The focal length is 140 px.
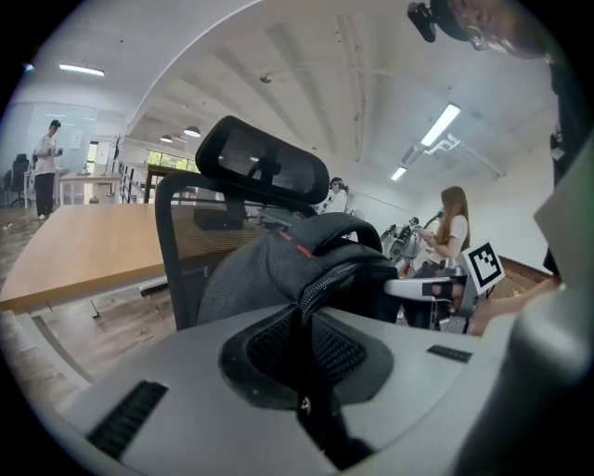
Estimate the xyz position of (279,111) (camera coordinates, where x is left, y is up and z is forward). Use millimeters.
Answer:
(593, 3953, 3480)

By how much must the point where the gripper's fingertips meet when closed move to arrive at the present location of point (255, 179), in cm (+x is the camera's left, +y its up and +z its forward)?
(12.1, 20.5, 23.4)

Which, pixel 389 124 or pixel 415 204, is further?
pixel 415 204

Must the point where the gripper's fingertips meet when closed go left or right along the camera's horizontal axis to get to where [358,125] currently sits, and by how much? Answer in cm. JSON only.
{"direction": "right", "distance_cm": 148.8}

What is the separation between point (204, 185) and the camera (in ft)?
0.99

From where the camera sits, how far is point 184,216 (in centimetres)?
29.2

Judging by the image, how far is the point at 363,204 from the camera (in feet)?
17.66

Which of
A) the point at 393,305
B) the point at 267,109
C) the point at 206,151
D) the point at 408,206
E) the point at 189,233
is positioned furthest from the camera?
the point at 408,206

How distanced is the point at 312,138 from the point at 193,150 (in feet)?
17.34

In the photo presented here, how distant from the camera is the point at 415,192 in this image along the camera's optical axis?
14.777ft

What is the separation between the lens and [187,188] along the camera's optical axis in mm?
279

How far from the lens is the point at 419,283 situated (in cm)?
15.4

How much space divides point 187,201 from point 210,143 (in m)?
0.16

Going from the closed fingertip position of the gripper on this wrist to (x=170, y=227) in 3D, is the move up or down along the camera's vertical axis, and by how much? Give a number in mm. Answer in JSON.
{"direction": "up", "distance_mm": 78}

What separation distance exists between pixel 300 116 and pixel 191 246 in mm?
4989

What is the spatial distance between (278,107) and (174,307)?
199.86 inches

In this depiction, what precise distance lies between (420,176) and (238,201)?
5902 millimetres

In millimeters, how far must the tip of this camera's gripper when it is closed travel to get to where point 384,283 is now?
139

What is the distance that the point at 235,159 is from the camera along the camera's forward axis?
283mm

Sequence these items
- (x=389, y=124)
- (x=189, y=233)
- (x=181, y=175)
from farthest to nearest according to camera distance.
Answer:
(x=389, y=124), (x=189, y=233), (x=181, y=175)

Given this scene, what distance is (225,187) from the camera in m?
0.32

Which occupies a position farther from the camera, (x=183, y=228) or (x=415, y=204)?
(x=415, y=204)

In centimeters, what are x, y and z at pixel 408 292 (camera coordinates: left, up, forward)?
(-15.6, -7.8, 16.1)

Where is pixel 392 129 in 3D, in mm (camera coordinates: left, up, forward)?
(-2286, 2647, 2549)

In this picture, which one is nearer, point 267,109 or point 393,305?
point 393,305

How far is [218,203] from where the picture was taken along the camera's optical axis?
13.38 inches

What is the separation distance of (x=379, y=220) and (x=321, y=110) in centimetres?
444.5
